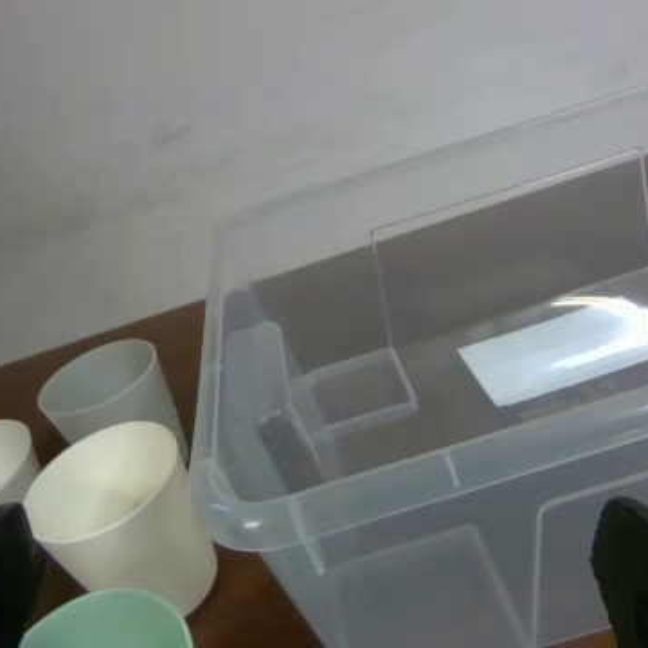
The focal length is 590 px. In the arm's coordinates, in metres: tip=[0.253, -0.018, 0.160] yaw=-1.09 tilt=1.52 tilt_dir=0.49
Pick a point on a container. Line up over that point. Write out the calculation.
Container: at (555, 321)
Spot straight below the gripper: below the image
Gap right in the image ~ 0.127 m
Gap up in the image ~ 0.293 m
Image right, in the arm's axes = (cos(yaw), sin(yaw)) = (cos(-1.09), sin(-1.09)) = (0.462, -0.887)
Image up, in the arm's axes = (-sin(yaw), cos(yaw)) = (0.887, 0.462)
Move = gap right * image right + gap up * image up = 0.127 * (0.462, -0.887) + 0.293 * (0.887, 0.462) = (0.319, 0.023) m
Target = tip + move = (0.253, -0.018) + (0.319, 0.023) = (0.572, 0.005) m
Length of the move = sqrt(0.319**2 + 0.023**2) = 0.320 m
Lined up already (within 0.02 m)? 0.320 >= 0.02, so no
